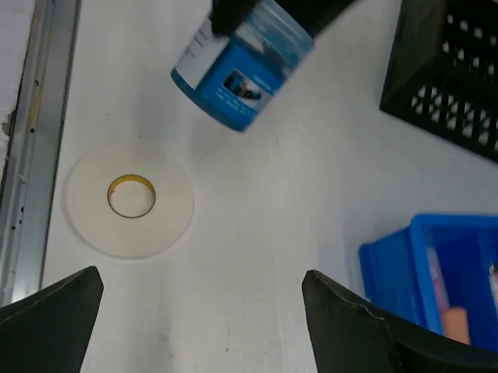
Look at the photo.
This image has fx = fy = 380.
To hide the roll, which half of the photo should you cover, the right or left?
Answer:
left
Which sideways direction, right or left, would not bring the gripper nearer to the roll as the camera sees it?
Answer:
right
